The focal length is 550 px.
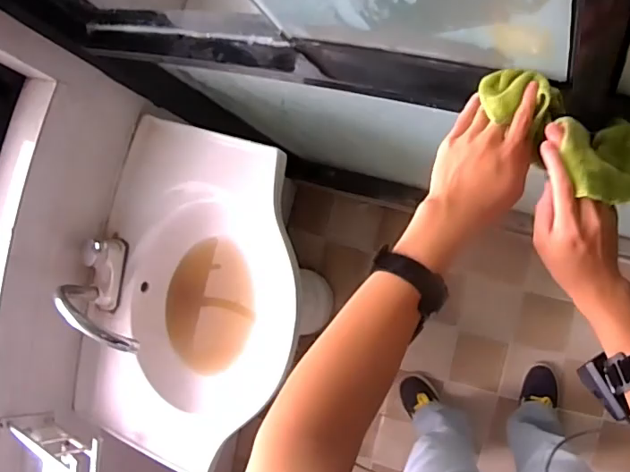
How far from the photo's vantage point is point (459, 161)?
1.644 feet

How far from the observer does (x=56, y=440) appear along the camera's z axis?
0.92 metres

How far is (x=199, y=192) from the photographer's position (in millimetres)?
995

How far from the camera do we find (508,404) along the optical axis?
1.35 metres

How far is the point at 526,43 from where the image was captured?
0.46 meters

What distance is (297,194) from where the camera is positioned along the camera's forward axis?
1.68 meters

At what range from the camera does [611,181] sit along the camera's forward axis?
1.394 feet

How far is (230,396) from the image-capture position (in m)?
0.98

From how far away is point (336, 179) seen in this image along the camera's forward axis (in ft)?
5.13
